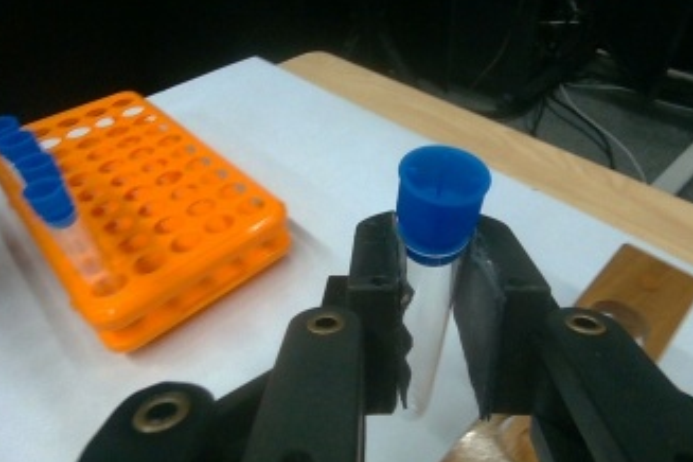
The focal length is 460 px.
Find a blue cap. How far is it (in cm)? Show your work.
Location: (45, 191)
Endpoints: (38, 181), (67, 225)
Apparent size = sqrt((67 - 38)^2 + (225 - 181)^2) = 53 px
Real size ≈ 2.2 cm
Distance from the camera = focal length * real size / apparent size = 460 * 2.2 / 53 = 19.1 cm
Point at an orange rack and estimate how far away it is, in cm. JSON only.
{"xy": [185, 223], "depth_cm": 28.0}
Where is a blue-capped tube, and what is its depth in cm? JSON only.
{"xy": [443, 174], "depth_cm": 7.1}
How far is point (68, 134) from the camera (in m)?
0.361
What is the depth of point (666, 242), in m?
0.353
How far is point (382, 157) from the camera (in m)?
0.409
